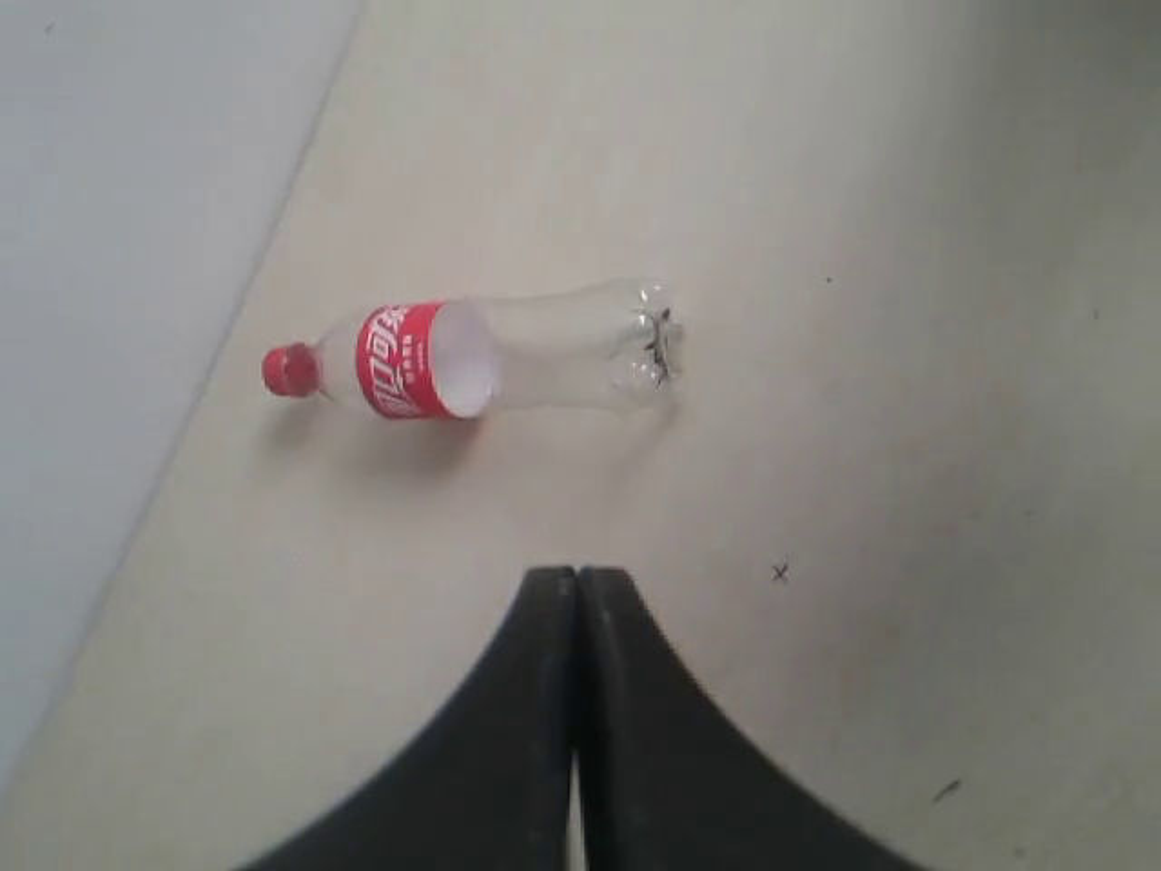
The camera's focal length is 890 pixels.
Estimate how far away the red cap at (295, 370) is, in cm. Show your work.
Real span ≈ 3.1 cm
Opposite edges: (262, 370), (318, 370)
Span in pixels = 318 − 262 = 56 px
Distance from the camera = focal length × real span / span in pixels = 890 × 3.1 / 56 = 49.3 cm
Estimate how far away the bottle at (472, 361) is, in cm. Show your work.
Real span ≈ 6.1 cm
Opposite edges: (470, 299), (475, 415)
Span in pixels = √((475 − 470)² + (415 − 299)²) = 116 px
Distance from the camera = focal length × real span / span in pixels = 890 × 6.1 / 116 = 46.8 cm
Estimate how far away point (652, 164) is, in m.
0.452
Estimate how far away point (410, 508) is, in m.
0.501
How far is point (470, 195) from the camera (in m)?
0.504
